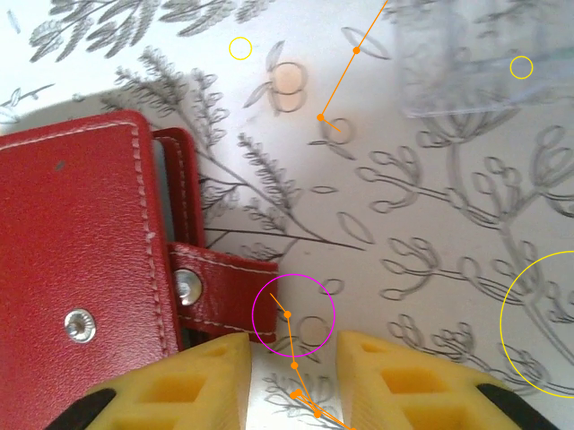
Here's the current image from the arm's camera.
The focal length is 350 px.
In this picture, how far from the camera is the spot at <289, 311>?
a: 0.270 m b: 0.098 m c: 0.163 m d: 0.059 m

b

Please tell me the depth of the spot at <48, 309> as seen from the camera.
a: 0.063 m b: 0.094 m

b

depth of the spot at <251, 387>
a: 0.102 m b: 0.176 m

a

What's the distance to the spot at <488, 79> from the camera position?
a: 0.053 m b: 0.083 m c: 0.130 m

b

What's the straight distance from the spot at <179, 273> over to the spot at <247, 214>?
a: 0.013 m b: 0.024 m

b

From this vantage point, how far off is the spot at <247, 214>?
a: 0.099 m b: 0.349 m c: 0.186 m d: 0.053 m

a

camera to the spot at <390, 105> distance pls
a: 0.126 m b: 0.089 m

b

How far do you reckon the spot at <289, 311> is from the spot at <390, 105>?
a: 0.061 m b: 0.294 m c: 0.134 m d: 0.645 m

a

